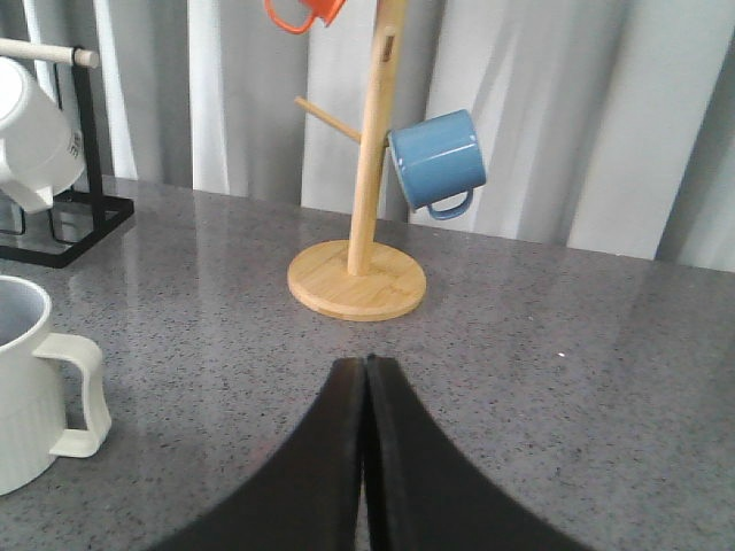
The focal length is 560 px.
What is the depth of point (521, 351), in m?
0.46
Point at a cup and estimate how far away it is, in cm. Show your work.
Position in the image: (438, 157)
Edges: (400, 180), (481, 156)
Apparent size = sqrt((481 - 400)**2 + (180 - 156)**2) = 84 px
Real size ~ 6.9 cm
Depth = focal length * real size / apparent size = 560 * 6.9 / 84 = 46.0 cm
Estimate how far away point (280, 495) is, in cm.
6.7
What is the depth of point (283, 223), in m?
0.62
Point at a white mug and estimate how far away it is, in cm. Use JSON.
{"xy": [41, 160], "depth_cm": 46.1}
